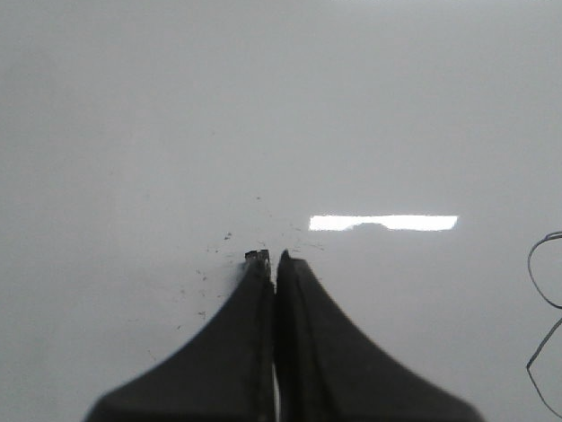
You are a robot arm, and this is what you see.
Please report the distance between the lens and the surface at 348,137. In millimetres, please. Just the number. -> 379
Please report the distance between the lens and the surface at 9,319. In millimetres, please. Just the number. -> 370
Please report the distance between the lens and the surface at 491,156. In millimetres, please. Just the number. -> 378
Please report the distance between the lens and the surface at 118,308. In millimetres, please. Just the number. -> 370
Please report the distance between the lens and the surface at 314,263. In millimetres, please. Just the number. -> 373
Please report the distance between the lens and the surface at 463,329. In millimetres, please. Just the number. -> 370
